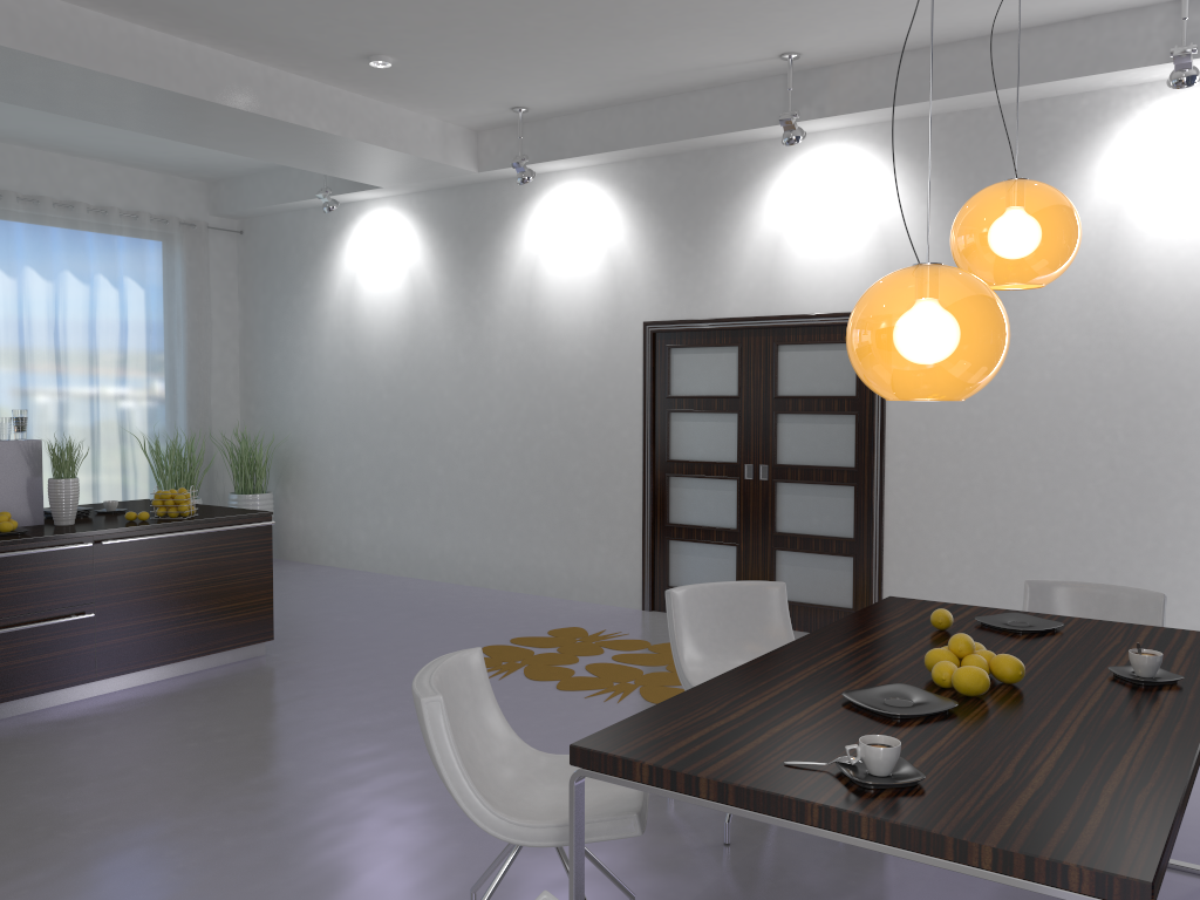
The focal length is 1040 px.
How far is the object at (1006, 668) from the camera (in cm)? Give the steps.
Edge pixels: (990, 668), (1025, 668)
True size ≈ 9.1 cm
Size in pixels = 1025 − 990 = 35 px
Distance = focal length × true size / size in pixels = 1040 × 9.1 / 35 = 270.4 cm
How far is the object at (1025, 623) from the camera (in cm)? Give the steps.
Edge pixels: (979, 615), (1058, 628)
True size ≈ 26.5 cm
Size in pixels = √((1058 − 979)² + (628 − 615)²) = 80 px
Distance = focal length × true size / size in pixels = 1040 × 26.5 / 80 = 344.5 cm
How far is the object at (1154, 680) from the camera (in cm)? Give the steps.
Edge pixels: (1109, 669), (1183, 678)
True size ≈ 19.9 cm
Size in pixels = √((1183 − 1109)² + (678 − 669)²) = 75 px
Distance = focal length × true size / size in pixels = 1040 × 19.9 / 75 = 275.9 cm
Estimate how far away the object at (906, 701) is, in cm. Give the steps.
Edge pixels: (849, 701), (956, 701)
True size ≈ 26.1 cm
Size in pixels = 956 − 849 = 107 px
Distance = focal length × true size / size in pixels = 1040 × 26.1 / 107 = 253.7 cm
